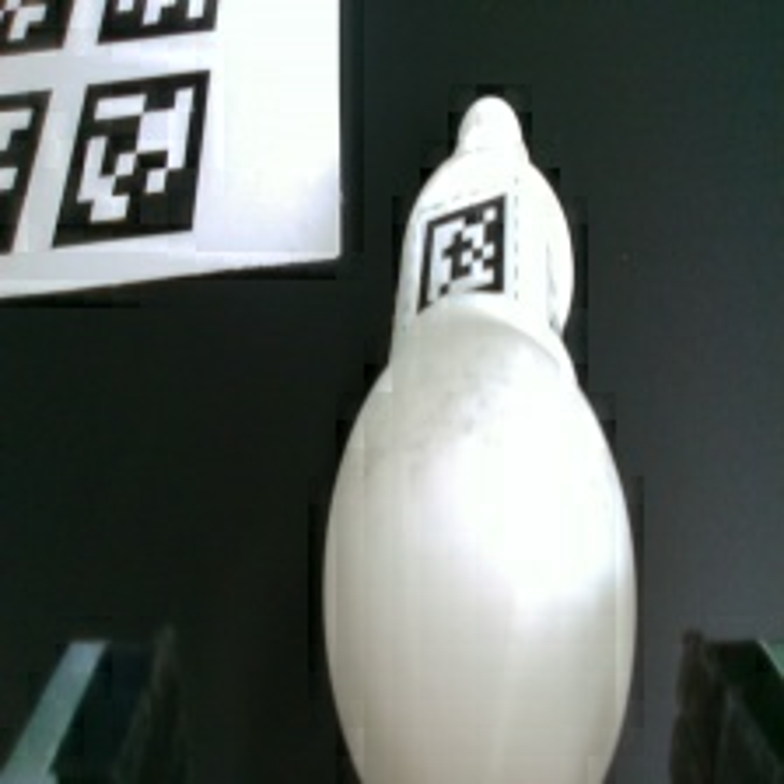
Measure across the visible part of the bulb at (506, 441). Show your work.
Real size ≈ 4.7 cm
Opposite edges: (348, 441), (603, 441)
Size in pixels = 603 - 348 = 255 px
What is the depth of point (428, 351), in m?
0.10
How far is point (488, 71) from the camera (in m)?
0.21
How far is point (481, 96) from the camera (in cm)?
20.9
